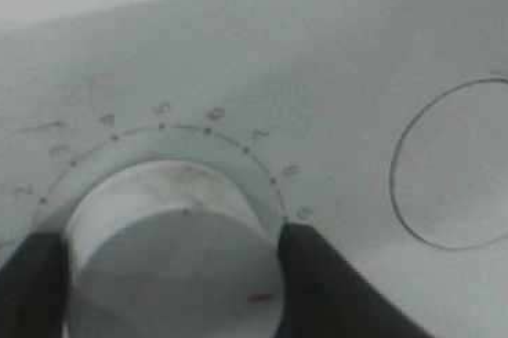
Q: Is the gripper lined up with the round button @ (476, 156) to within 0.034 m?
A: no
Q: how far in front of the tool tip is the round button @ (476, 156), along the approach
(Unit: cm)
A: Looks like 1.7 cm.
